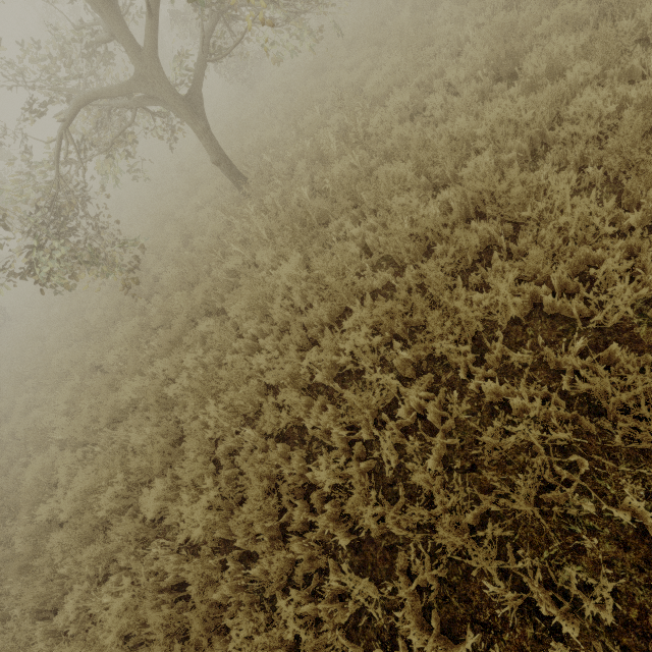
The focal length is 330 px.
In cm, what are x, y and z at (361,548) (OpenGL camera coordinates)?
(36, -231, -338)

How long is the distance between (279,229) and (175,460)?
4798mm

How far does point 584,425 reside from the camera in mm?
2816

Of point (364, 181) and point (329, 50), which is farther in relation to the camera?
point (329, 50)

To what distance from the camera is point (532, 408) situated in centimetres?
301

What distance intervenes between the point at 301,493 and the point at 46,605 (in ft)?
17.7

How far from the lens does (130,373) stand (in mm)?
7000

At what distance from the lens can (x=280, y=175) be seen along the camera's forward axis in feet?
25.0

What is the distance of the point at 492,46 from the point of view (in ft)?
18.0

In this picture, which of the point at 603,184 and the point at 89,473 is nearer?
the point at 603,184

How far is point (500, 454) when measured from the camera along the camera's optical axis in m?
2.99

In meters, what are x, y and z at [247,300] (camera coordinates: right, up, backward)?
(-1.47, 0.48, -6.07)

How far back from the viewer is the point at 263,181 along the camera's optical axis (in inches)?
318

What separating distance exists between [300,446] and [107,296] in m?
8.77

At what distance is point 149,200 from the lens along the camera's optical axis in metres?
14.7

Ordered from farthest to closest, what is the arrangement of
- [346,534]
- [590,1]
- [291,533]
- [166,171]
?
[166,171] > [590,1] > [291,533] > [346,534]

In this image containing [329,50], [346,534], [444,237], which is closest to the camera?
[346,534]

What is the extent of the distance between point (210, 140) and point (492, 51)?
6034 mm

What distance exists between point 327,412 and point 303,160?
6.28 meters

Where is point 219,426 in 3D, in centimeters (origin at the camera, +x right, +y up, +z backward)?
(-169, -159, -518)

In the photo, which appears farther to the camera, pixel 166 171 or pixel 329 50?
pixel 166 171

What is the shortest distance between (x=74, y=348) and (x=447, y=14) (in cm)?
1395

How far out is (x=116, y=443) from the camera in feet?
20.8
